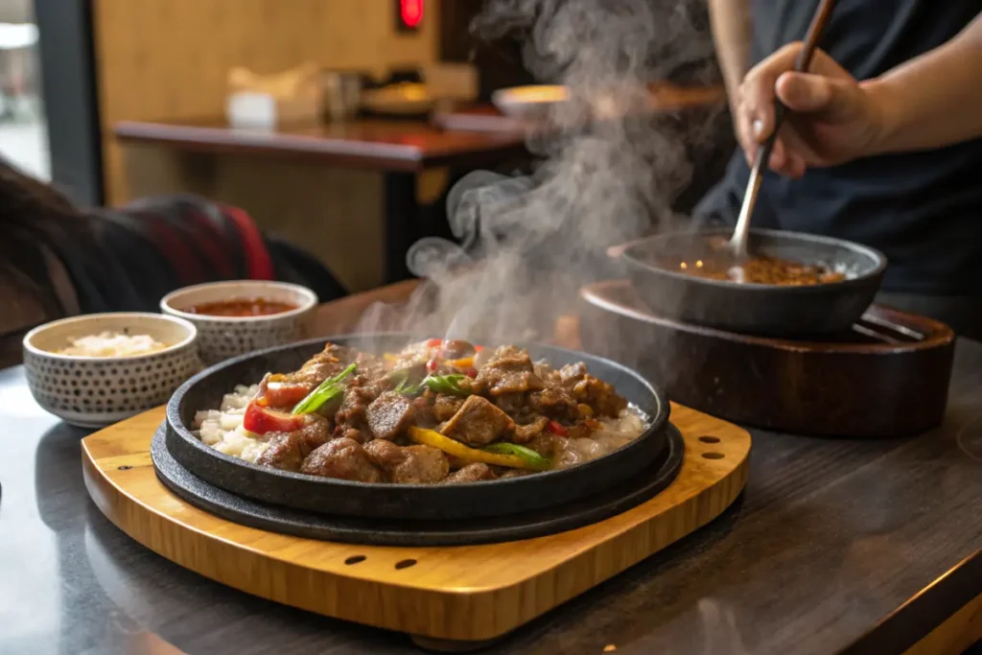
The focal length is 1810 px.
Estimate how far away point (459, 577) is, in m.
0.995
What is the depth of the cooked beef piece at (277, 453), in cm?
104.3
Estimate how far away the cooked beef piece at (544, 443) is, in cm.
107.6
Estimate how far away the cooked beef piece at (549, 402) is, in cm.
110.6
